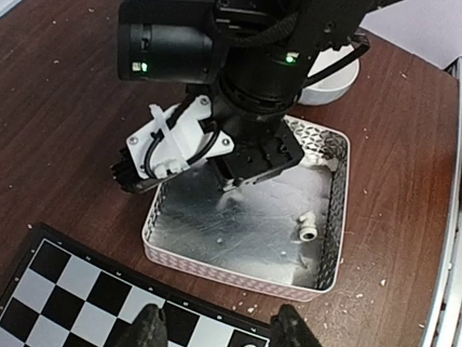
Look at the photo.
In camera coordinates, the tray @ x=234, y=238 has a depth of 0.343 m.
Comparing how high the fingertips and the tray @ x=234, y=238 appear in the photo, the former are lower.
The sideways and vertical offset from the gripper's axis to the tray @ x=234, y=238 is 0.016 m to the right and 0.148 m down.
